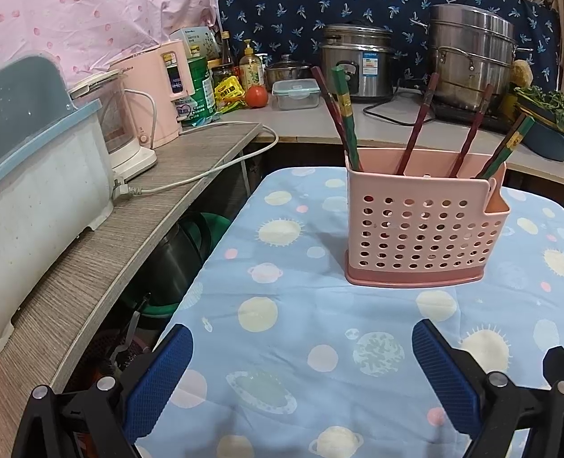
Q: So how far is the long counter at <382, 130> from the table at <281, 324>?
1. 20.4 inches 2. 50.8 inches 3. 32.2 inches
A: 1
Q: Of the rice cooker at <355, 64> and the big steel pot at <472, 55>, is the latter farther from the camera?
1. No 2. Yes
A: 1
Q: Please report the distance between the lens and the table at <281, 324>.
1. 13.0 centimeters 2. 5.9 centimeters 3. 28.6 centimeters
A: 3
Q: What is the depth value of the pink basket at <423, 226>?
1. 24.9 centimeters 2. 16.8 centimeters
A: 1
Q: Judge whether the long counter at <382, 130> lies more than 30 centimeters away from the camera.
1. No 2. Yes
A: 2
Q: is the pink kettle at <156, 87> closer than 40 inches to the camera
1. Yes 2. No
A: 1
